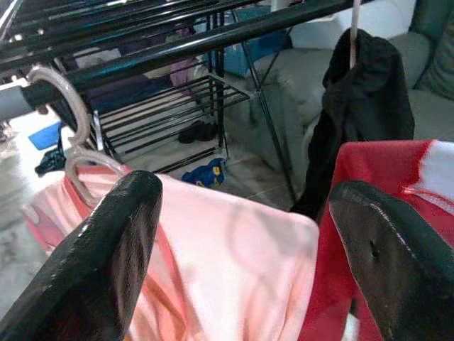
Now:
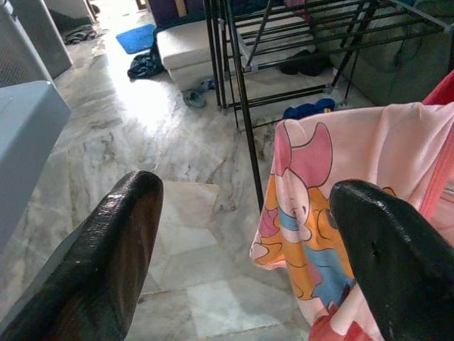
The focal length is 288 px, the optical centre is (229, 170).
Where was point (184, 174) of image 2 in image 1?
hidden
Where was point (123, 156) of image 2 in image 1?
[24, 254]
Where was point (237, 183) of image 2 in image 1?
hidden
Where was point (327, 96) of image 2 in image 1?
[218, 156]
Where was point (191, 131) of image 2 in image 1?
hidden
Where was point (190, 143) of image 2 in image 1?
hidden
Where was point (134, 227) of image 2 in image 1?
on the gripper
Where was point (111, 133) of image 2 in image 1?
[14, 233]
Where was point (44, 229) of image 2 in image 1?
out of view
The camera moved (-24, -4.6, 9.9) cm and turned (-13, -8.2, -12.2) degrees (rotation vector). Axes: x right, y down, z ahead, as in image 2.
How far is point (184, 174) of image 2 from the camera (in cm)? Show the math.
In image 1: hidden, so can't triangulate
Estimated depth ≈ 112.4 cm
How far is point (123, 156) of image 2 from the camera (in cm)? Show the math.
In image 1: (24, 254)
Lens distortion: small
Corrected for the turn = (24, 254) rotated by (13, 8.2, 12.2) degrees = (79, 147)
Parallax in x = 79 - 123 = -44 px
Pixels from centre = 79 - 229 = -150 px
Depth = (focal length × move right - pixels from centre × move ahead) / parallax = (288 × (-24) - (-150) × 9.9) / (-44) = (-6912 - (-1485)) / (-44) = -5427 / (-44) = 123.3 cm
